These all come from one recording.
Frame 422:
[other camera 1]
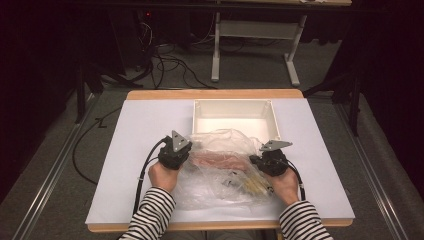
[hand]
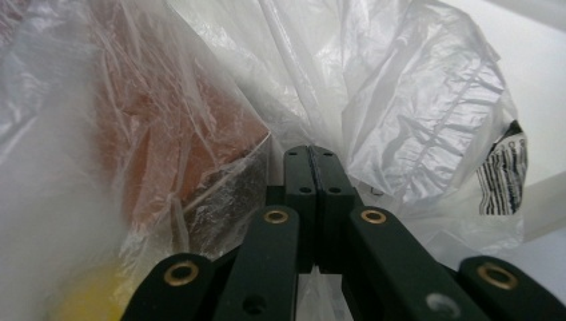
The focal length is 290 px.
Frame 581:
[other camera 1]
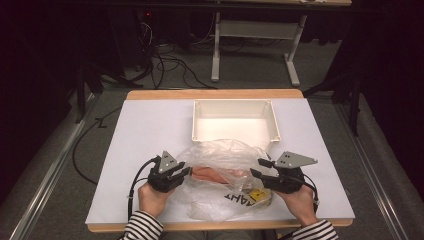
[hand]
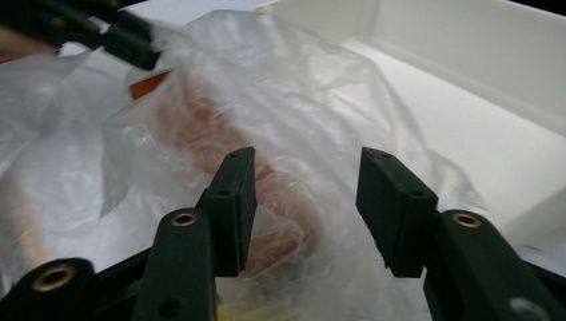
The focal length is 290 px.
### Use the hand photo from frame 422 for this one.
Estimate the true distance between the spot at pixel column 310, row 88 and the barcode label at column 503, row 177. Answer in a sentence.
A string stretched from the spot at pixel column 310, row 88 to the barcode label at column 503, row 177 would measure 10.1 cm.

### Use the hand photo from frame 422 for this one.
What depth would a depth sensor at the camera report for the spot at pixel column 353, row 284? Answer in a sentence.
From where the picture was taken, the spot at pixel column 353, row 284 is about 7.3 cm away.

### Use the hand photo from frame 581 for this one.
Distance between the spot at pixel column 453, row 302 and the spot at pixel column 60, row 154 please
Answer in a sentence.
Taking depth into account, the spot at pixel column 453, row 302 and the spot at pixel column 60, row 154 are 30.0 cm apart.

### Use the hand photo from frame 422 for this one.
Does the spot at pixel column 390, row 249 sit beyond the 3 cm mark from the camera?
Yes.

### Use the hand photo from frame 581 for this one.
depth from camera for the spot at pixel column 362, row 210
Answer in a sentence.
The scene depth at the spot at pixel column 362, row 210 is 10.6 cm.

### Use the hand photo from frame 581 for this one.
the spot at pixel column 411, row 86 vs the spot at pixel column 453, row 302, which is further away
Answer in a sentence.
Depth comparison of the spot at pixel column 411, row 86 and the spot at pixel column 453, row 302: the farther is the spot at pixel column 411, row 86.

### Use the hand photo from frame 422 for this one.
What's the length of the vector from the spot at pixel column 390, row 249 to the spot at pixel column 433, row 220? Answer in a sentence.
The Euclidean distance from the spot at pixel column 390, row 249 to the spot at pixel column 433, row 220 measures 8.0 cm.

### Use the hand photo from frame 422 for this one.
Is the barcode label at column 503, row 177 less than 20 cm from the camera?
Yes.

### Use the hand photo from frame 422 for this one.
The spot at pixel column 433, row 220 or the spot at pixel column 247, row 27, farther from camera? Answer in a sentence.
Between the spot at pixel column 433, row 220 and the spot at pixel column 247, row 27, the object deeper in the scene is the spot at pixel column 247, row 27.

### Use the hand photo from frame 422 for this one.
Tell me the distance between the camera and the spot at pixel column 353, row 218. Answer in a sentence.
Along the camera's viewing axis, the spot at pixel column 353, row 218 is 7.2 cm out.

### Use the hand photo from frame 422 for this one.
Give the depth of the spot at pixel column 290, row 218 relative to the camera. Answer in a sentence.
The distance from the camera to the spot at pixel column 290, row 218 is 7.2 cm.

